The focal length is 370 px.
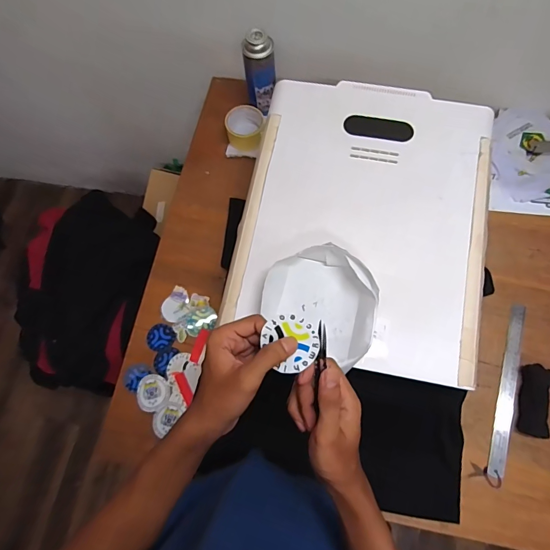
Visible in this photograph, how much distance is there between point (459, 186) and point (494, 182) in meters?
0.268

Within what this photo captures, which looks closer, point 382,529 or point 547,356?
point 382,529

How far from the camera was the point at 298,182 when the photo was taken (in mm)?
644

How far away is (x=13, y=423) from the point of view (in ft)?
4.770

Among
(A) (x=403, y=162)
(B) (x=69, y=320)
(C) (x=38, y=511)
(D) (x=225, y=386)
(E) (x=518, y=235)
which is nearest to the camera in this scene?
(D) (x=225, y=386)

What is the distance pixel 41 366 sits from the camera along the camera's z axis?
880 mm

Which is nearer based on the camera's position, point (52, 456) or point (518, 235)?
point (518, 235)

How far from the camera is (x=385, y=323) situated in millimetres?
555

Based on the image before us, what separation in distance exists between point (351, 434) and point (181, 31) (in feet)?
5.461

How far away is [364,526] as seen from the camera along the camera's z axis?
0.344m

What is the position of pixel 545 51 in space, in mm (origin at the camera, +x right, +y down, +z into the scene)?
(667, -549, 917)

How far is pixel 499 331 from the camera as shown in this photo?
0.701 m

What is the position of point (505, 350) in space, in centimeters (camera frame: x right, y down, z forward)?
(44.6, 14.6, 69.0)

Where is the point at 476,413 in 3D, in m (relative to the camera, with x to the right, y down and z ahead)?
(0.377, 0.260, 0.664)

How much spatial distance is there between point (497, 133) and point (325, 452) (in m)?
0.840

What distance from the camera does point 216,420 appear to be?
34.3cm

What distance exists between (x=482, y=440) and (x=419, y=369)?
260 millimetres

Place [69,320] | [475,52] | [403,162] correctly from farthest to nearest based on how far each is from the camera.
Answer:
[475,52], [69,320], [403,162]

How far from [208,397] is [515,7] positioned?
1.128 metres

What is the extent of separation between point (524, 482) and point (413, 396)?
0.241m

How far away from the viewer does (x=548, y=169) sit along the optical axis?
793 millimetres

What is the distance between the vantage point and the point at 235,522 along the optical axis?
36.6cm
